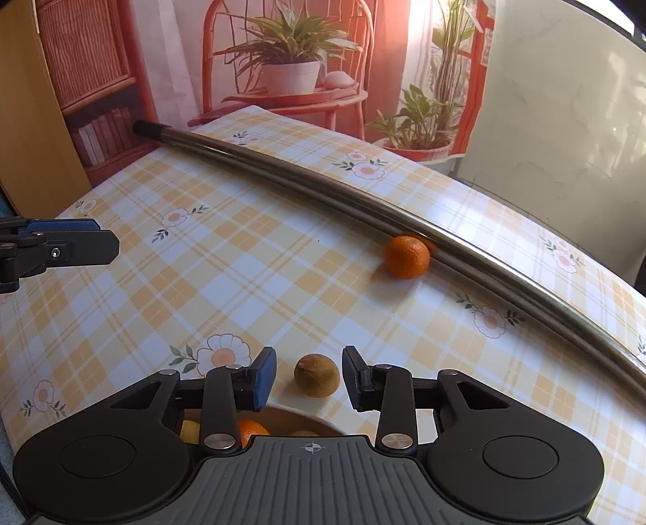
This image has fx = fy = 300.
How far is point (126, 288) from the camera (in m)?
0.239
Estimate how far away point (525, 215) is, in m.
1.051
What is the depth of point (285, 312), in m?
0.224
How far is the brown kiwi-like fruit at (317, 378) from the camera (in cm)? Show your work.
Real span ≈ 2.7 cm
Edges: (317, 353), (317, 397)
Span in pixels = 397 − 353 = 44 px
Distance from the camera = focal length × real span ÷ span in pixels = 300 × 2.7 ÷ 44 = 18.4 cm
